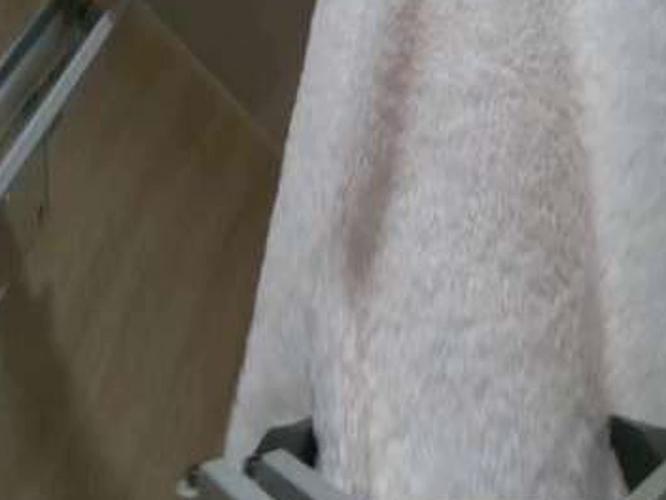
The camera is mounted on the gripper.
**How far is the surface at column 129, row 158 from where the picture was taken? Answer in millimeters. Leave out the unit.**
1011

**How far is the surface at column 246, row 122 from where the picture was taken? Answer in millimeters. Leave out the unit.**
1151

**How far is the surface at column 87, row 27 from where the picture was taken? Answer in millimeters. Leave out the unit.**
563

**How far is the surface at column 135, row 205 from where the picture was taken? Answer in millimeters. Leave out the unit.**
995

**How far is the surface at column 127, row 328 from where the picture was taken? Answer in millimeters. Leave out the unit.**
946

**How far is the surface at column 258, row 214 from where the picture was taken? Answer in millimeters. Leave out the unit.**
1117

